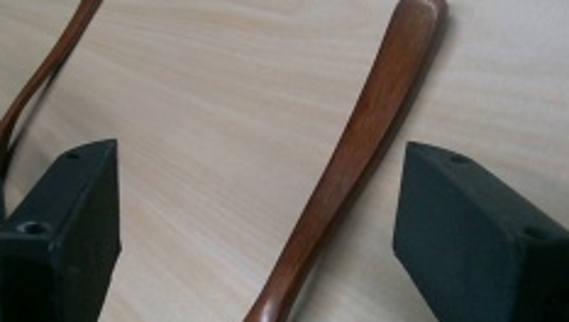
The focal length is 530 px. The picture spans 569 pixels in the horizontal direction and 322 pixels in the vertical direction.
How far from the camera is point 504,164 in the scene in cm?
13.8

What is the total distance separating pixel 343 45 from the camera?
179 mm

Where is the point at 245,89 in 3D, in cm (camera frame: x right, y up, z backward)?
(-1.5, 2.7, -19.7)

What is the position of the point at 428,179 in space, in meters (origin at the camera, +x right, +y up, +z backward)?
(0.024, -0.003, -0.095)

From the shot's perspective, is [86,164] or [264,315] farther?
[264,315]

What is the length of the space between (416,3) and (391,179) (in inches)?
2.04

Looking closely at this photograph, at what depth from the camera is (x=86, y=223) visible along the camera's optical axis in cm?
7.8

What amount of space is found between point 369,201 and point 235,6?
0.356ft

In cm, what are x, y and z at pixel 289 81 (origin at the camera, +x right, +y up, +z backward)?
(0.1, 2.8, -18.6)

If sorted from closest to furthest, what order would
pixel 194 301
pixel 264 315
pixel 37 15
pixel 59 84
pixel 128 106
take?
pixel 264 315 → pixel 194 301 → pixel 128 106 → pixel 59 84 → pixel 37 15

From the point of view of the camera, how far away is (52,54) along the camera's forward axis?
28.4 centimetres

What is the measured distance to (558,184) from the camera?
0.13 metres

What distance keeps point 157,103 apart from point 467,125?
12.8 cm

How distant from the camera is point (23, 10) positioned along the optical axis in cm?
34.8

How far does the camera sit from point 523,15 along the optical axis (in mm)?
149

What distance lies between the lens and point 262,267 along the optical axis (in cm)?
16.5

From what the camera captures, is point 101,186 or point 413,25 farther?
point 413,25

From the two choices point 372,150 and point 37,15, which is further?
point 37,15

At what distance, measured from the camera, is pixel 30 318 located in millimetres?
68

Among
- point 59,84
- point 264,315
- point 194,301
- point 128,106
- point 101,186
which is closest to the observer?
point 101,186

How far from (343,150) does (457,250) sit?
71mm

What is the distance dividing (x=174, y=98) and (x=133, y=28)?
64mm

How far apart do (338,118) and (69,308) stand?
114 millimetres
